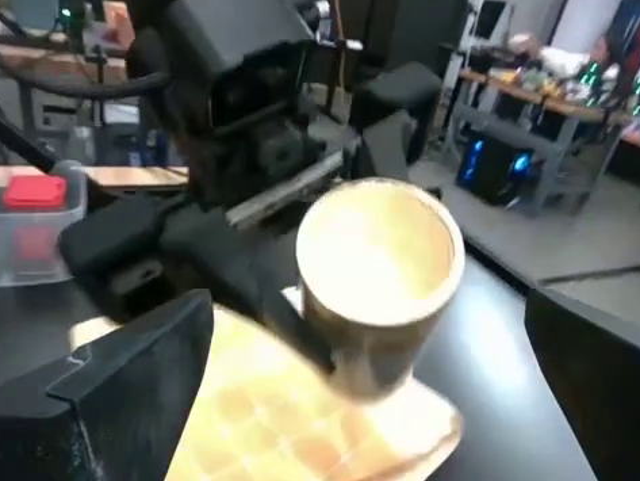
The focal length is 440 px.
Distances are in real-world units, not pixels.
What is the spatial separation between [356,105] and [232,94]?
0.246ft

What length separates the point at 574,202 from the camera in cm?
362.3

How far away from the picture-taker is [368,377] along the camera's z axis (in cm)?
17.5

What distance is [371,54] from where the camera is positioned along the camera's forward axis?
4.17 m

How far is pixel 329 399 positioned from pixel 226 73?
0.886 feet

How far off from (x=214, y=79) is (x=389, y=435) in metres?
0.27

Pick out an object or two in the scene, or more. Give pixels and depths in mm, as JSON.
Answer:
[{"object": "lid", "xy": [35, 193], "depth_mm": 438}]

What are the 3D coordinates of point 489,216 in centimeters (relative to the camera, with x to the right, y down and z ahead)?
(122.8, -17.7, 315.5)

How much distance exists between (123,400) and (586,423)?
0.09 metres

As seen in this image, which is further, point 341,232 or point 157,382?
point 341,232

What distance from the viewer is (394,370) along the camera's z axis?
0.17 metres

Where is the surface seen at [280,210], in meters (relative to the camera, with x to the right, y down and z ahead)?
(-0.019, -0.015, 0.222)

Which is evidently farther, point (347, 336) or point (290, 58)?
point (290, 58)

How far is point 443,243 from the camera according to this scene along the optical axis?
0.518 ft

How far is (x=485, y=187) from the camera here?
335.8 centimetres

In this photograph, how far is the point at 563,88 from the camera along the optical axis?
333.2 centimetres

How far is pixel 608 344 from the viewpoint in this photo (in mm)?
78

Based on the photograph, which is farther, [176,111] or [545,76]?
[545,76]
